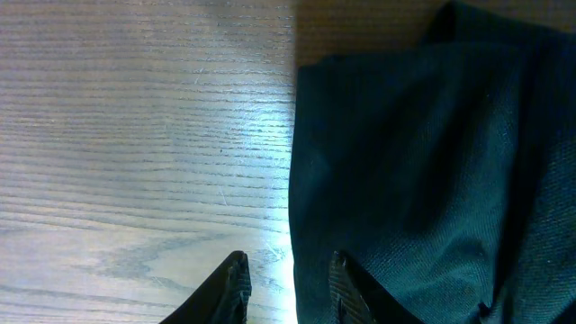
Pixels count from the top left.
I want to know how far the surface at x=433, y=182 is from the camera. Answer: ~10.5 centimetres
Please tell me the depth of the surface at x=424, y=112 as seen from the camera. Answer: ~10.7 centimetres
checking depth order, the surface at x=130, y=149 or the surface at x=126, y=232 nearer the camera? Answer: The surface at x=130, y=149
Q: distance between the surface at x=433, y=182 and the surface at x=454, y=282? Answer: ~4.1 centimetres
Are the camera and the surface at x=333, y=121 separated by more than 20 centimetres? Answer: Nope
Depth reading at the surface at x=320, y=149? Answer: ~11.5 centimetres
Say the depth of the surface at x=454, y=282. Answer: ~11.2 centimetres
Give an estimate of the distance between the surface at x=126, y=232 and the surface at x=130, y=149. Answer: ~6.5 centimetres
